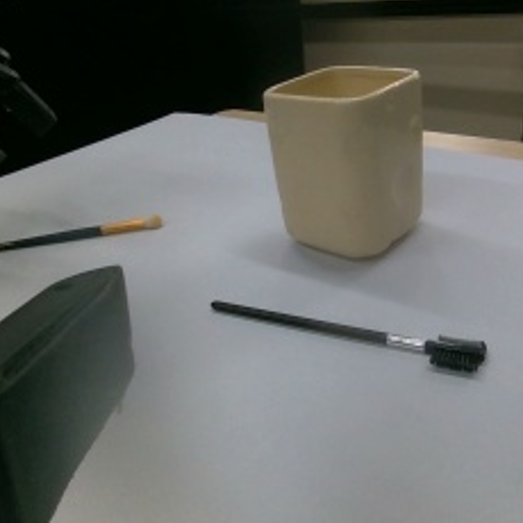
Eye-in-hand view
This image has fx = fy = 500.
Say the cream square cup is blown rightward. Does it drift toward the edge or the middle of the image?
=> the edge
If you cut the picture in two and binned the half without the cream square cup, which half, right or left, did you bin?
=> left
